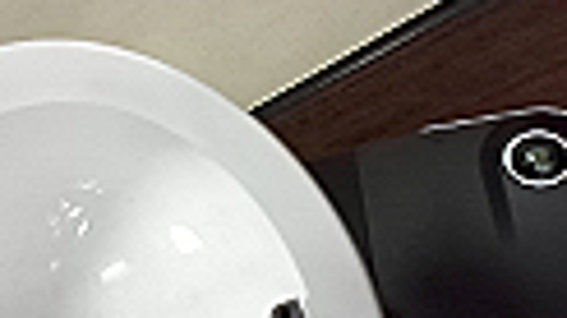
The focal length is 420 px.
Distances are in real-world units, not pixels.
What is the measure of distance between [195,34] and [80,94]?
2.618ft

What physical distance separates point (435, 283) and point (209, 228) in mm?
330

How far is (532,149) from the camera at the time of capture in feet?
1.34

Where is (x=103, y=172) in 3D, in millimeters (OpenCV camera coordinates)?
(-75, 6, 170)

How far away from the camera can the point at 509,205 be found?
0.41 meters

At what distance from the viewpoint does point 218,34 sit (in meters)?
0.89

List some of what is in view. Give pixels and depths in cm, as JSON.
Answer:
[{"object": "white bowl", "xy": [71, 209], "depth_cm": 17.6}]

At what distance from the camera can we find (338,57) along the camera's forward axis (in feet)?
2.83

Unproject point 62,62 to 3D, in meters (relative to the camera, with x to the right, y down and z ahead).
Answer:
(-0.078, -0.034, 0.141)

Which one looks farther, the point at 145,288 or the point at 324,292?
the point at 145,288

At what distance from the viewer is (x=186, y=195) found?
6.65 inches

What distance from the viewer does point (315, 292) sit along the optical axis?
13.7 cm

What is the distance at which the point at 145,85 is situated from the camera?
0.14m

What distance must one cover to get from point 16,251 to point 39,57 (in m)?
0.09

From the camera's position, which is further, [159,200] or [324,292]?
[159,200]

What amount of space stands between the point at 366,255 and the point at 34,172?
37.9cm

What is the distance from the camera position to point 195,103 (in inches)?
5.45

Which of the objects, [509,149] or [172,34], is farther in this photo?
[172,34]
